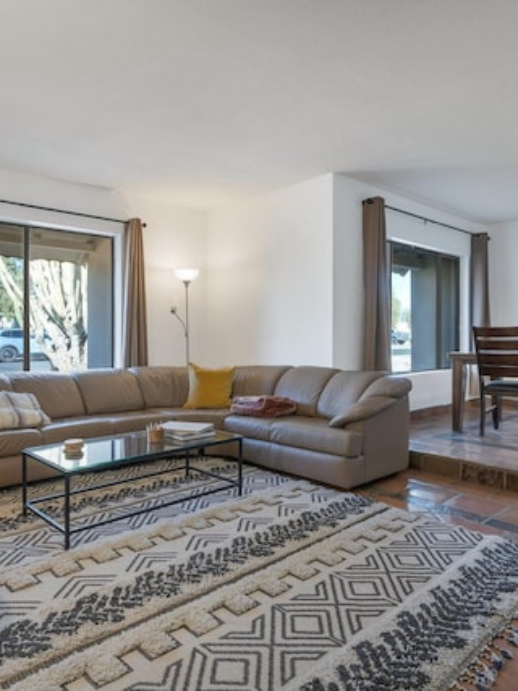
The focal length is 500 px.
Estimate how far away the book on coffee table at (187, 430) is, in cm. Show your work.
Edge pixels: (163, 430), (214, 430)
Actual size ~ 34.8 cm
Size in the image = 214 - 163 = 51 px
Distance from the camera = focal length * actual size / size in the image = 500 * 34.8 / 51 = 341.2 cm
